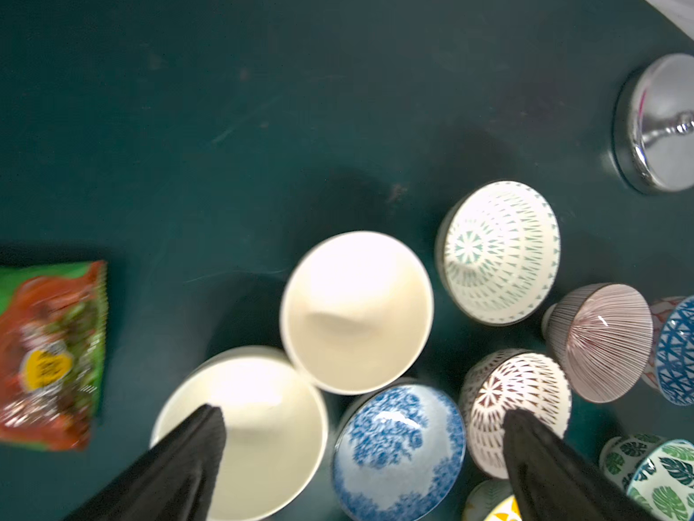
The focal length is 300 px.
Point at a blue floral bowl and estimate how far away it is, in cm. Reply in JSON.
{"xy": [401, 438], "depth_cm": 28.1}
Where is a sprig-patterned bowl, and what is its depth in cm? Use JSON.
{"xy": [659, 459], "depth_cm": 36.5}
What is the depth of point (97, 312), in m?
0.219
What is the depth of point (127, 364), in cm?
24.2
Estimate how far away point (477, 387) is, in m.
0.273
